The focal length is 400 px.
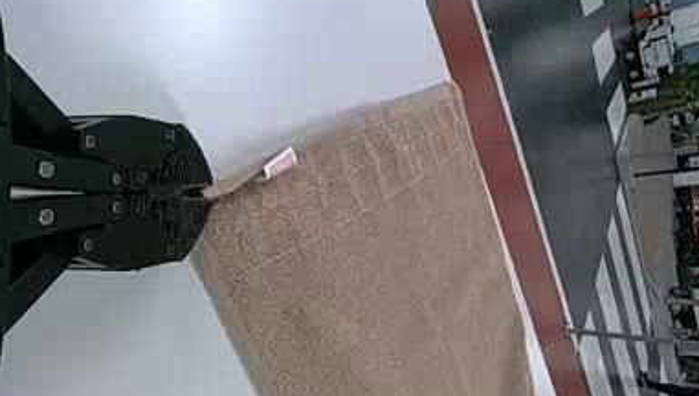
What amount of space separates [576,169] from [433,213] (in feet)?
14.263

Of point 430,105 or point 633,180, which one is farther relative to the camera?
point 633,180

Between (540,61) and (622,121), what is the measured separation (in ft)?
13.906

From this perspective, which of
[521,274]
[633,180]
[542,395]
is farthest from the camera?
[633,180]

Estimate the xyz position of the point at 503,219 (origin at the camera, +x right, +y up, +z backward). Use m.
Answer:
(0.975, -0.133, -2.530)

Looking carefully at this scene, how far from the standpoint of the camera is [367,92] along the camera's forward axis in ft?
1.118

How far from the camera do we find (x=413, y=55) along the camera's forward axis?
39.6 centimetres

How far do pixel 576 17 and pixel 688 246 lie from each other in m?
7.472

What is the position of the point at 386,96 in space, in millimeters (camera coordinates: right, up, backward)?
(33, 92, -357)

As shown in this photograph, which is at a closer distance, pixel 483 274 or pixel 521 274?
pixel 483 274

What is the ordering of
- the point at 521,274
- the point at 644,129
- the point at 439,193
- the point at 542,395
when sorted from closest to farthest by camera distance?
the point at 439,193, the point at 542,395, the point at 521,274, the point at 644,129

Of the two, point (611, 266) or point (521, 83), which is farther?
point (611, 266)

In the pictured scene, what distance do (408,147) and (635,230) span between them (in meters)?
7.162

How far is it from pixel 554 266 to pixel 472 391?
3.176 meters

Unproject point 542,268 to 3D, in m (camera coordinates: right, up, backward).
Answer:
(1.413, -0.519, -2.933)

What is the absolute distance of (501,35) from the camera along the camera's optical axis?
9.619ft

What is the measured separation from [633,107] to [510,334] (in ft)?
28.373

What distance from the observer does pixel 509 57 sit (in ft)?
9.857

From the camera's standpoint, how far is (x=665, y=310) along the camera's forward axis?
6.768 metres

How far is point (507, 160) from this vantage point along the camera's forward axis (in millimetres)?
2703

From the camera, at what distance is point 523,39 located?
130.46 inches

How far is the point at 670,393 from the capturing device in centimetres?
520.7

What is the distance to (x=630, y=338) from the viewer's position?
2893 mm
